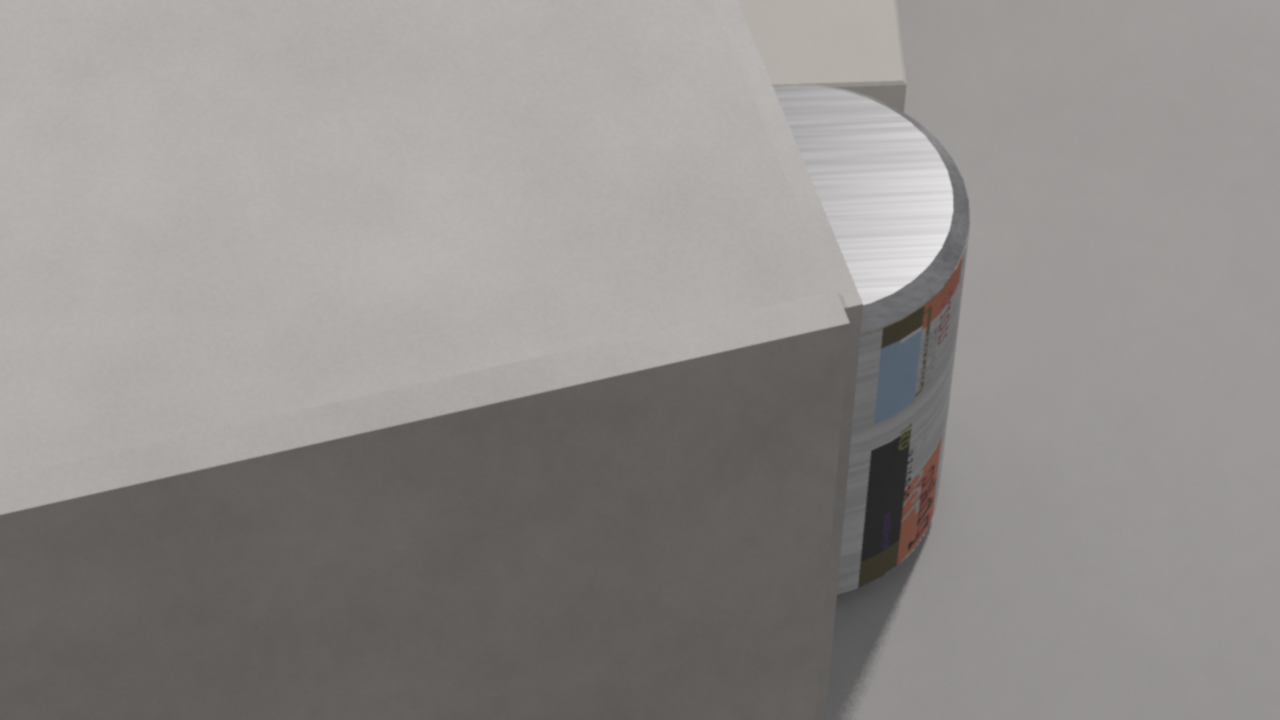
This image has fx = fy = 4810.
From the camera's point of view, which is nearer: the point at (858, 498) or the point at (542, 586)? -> The point at (542, 586)
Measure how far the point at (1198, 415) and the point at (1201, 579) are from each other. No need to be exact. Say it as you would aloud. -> Forty-nine millimetres
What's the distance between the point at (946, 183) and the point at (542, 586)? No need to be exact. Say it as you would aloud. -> Two hundred ninety millimetres
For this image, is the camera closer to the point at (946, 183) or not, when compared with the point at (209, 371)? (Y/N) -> N
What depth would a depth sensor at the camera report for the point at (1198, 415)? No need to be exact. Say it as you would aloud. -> One thousand one hundred eighty-two millimetres
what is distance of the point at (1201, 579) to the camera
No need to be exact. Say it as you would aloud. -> One thousand one hundred fifty-two millimetres
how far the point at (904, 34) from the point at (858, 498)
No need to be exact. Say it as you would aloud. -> One hundred eighty-seven millimetres
